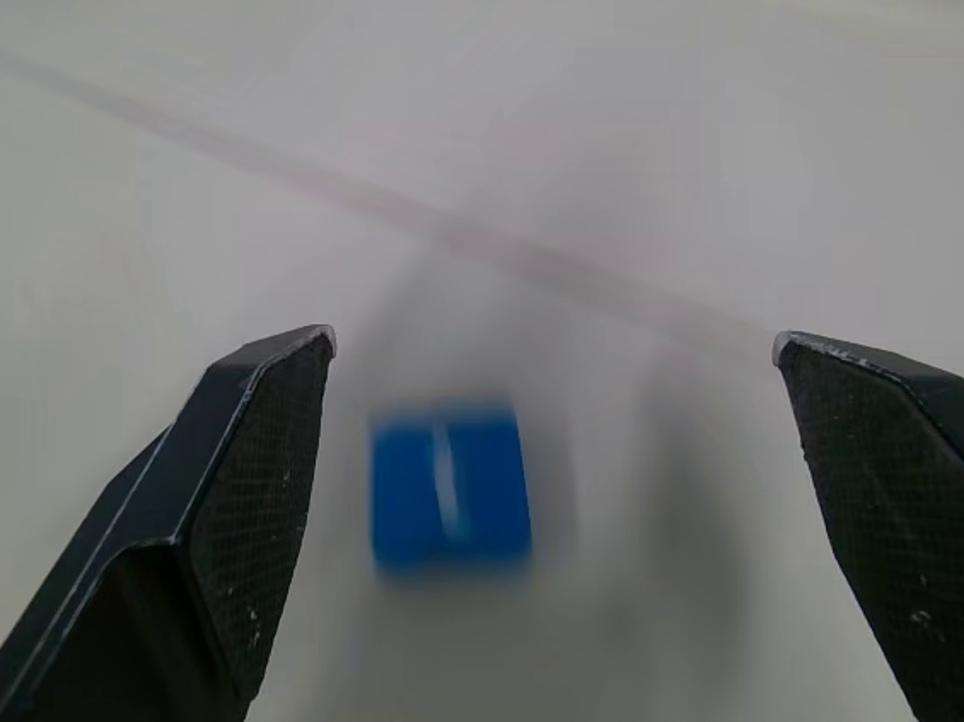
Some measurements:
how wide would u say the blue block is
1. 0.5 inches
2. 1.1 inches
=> 2. 1.1 inches
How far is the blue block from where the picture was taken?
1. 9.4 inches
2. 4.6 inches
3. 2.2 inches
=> 2. 4.6 inches
